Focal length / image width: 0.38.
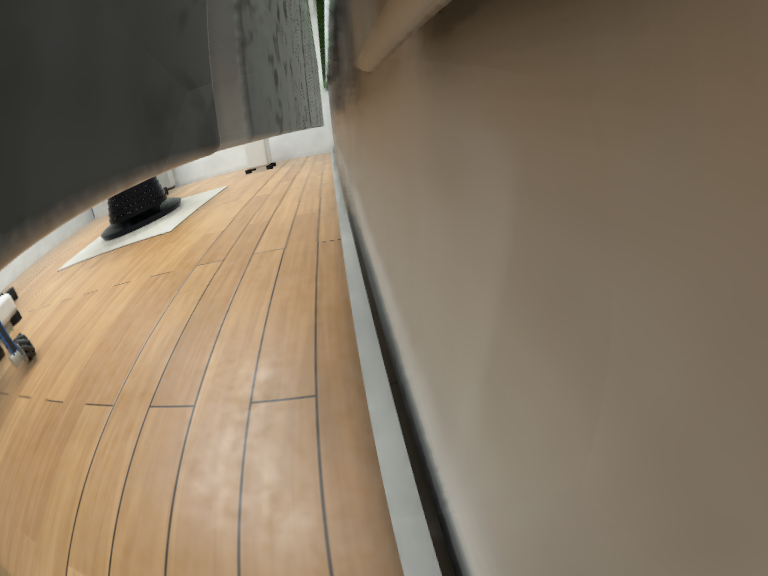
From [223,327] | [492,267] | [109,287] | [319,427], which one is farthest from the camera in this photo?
[109,287]

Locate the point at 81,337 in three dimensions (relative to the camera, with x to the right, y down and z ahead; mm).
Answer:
(-1100, 180, 637)

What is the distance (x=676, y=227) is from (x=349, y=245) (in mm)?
793

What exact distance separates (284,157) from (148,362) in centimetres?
405.2

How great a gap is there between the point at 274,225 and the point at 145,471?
3.811 ft

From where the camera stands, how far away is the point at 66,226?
275.1 cm

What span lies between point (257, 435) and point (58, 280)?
2.302 m

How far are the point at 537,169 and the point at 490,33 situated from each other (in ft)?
0.175

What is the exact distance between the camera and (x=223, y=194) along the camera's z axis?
223.5cm

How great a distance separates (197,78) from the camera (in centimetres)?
6.6

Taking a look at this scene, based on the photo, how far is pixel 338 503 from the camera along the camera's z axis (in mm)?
324

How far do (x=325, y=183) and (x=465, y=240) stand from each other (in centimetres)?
205.1

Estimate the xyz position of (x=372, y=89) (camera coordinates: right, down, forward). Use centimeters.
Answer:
(-1.4, -23.6, 29.1)

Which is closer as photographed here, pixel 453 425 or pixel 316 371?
pixel 453 425

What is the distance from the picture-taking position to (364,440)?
41.3 cm

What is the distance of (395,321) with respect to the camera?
0.418 metres

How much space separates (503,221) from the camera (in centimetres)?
9.7

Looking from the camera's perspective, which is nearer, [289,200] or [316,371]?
[316,371]

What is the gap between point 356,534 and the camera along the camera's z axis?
284mm

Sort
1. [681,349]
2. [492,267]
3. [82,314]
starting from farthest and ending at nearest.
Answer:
[82,314] → [492,267] → [681,349]

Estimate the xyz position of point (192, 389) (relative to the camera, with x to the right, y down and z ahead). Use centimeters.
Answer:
(-40.4, 21.4, 49.7)

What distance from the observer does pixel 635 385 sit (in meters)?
0.046

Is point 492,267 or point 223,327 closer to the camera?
point 492,267
